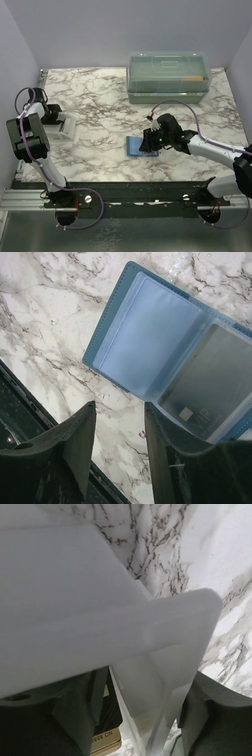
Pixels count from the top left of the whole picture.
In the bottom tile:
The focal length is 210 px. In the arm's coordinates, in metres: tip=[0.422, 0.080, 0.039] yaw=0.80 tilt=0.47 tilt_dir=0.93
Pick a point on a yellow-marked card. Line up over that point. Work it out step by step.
Yellow-marked card: pixel (104, 735)
Where the gripper would land: (127, 639)
Error right in the picture: about -0.040 m
Error up in the picture: about -0.021 m
Picture right, in the arm's axes = (cos(yaw), sin(yaw)) = (cos(0.80), sin(0.80)) = (0.697, 0.717)
Picture up, in the arm's axes = (-sin(yaw), cos(yaw)) = (-0.717, 0.697)
Move = error right * picture right + error up * picture up = -0.040 * (0.697, 0.717) + (-0.021) * (-0.717, 0.697) = (-0.013, -0.043) m
Target = tip + move = (0.422, 0.080) + (-0.013, -0.043) = (0.409, 0.037) m
Length of the move = sqrt((-0.013)^2 + (-0.043)^2) = 0.045 m
Lined up to begin with (within 0.02 m)? 0.045 >= 0.02, so no
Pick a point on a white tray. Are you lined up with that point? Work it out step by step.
White tray: pixel (56, 599)
Where the gripper would land: (127, 639)
Error right in the picture: about -0.036 m
Error up in the picture: about 0.086 m
Picture right, in the arm's axes = (cos(yaw), sin(yaw)) = (cos(0.80), sin(0.80)) = (0.697, 0.717)
Picture up, in the arm's axes = (-sin(yaw), cos(yaw)) = (-0.717, 0.697)
Move = error right * picture right + error up * picture up = -0.036 * (0.697, 0.717) + 0.086 * (-0.717, 0.697) = (-0.087, 0.034) m
Target = tip + move = (0.422, 0.080) + (-0.087, 0.034) = (0.335, 0.114) m
Length of the move = sqrt((-0.087)^2 + 0.034^2) = 0.093 m
Lined up (within 0.02 m)? 0.093 >= 0.02, so no
